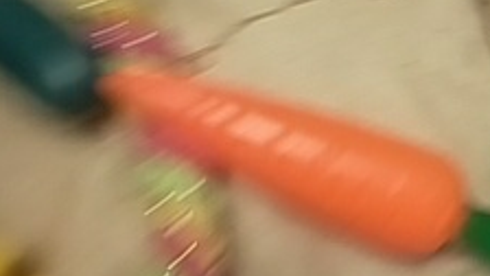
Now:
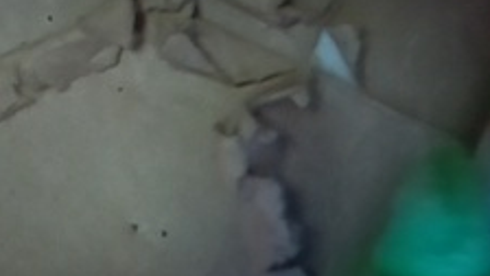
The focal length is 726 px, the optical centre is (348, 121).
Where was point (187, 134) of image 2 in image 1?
out of view
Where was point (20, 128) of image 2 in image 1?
out of view
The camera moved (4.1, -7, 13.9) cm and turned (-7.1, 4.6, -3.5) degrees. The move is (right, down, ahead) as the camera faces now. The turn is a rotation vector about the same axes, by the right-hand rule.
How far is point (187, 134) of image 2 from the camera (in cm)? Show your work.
In image 1: out of view, so can't triangulate
Depth by eye ≈ 8.9 cm
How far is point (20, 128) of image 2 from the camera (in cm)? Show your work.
In image 1: out of view, so can't triangulate
Depth by eye ≈ 8.6 cm
